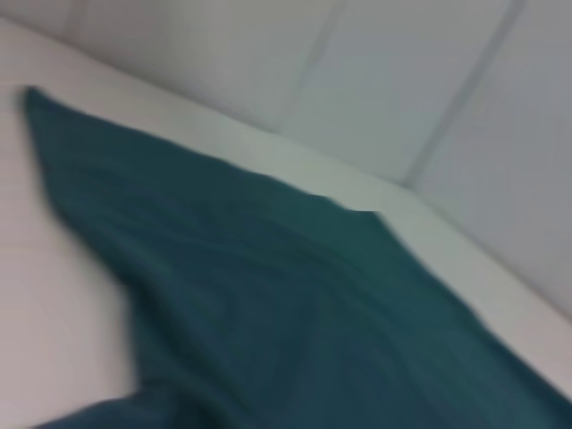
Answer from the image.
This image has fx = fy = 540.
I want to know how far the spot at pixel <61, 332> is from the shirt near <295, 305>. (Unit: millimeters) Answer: They're about 208 millimeters apart.
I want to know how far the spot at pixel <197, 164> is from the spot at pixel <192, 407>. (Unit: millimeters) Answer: They're about 406 millimeters apart.
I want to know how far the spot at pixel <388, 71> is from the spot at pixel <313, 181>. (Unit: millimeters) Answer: They're about 358 millimeters apart.
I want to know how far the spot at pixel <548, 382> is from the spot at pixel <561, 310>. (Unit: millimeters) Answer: They're about 414 millimeters apart.
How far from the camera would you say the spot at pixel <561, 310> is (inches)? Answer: Roughly 36.4 inches.
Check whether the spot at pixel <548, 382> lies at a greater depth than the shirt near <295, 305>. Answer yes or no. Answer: yes
